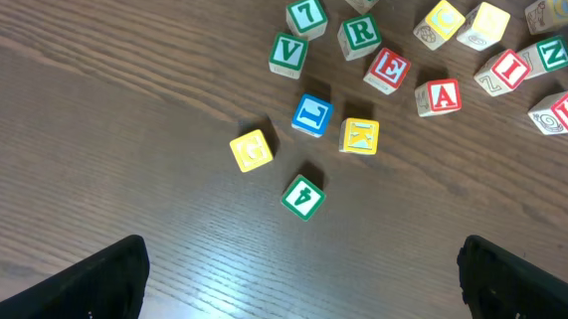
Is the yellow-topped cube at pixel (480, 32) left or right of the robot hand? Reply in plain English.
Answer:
right
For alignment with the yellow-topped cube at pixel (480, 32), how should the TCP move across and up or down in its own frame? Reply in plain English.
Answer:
You'd move 17.0 centimetres right and 3.1 centimetres up.
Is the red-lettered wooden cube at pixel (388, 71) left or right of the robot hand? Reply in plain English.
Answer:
right
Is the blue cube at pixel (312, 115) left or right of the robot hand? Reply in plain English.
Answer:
right
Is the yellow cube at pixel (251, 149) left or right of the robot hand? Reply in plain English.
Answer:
left
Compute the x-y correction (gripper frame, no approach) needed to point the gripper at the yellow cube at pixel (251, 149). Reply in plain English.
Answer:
You'd move 4.3 centimetres left and 6.1 centimetres down.
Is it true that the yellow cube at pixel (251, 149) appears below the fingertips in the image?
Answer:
No.
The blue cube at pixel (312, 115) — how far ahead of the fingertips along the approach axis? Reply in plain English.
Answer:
20.0 centimetres or so.
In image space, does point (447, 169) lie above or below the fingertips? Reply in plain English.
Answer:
Point (447, 169) appears above the fingertips in the picture.
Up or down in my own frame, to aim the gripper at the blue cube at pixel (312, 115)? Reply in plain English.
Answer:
The gripper should go down.
